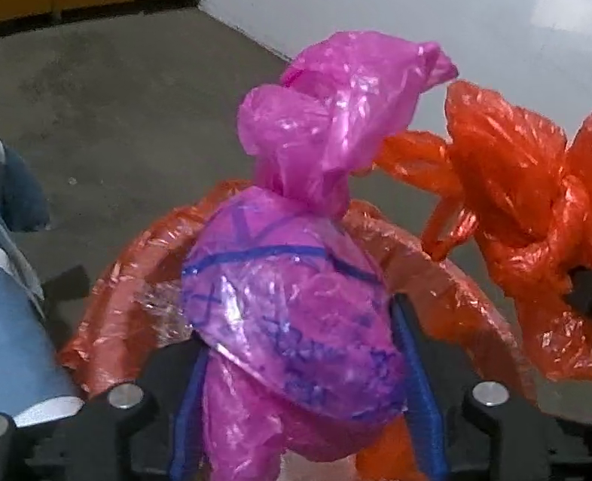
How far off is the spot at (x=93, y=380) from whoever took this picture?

20.7 cm

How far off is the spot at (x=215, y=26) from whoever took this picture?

179.7 cm

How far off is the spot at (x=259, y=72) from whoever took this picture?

159.2 cm

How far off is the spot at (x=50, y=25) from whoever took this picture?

145.4 cm

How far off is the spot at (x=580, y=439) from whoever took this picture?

6.3 cm

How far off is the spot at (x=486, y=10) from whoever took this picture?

113.2 cm

